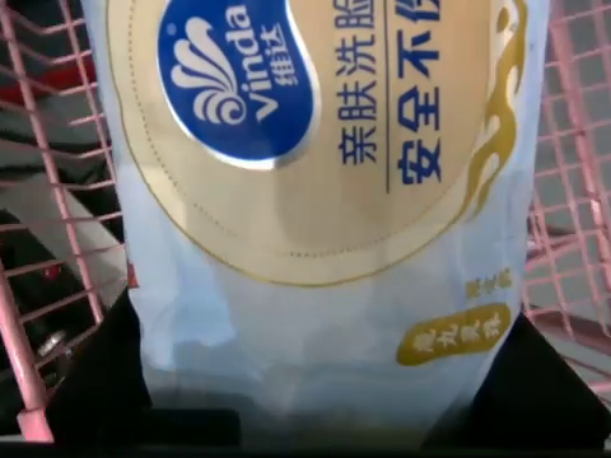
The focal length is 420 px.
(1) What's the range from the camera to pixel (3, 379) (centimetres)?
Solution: Roughly 73.1 centimetres.
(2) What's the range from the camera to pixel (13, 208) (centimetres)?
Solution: Roughly 65.7 centimetres.
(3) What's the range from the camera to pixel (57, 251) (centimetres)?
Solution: Roughly 67.1 centimetres.
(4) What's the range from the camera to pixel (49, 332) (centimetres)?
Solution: Roughly 72.2 centimetres.
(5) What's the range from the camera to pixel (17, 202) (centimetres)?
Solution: Roughly 65.4 centimetres.
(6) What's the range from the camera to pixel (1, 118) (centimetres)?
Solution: Roughly 79.9 centimetres.
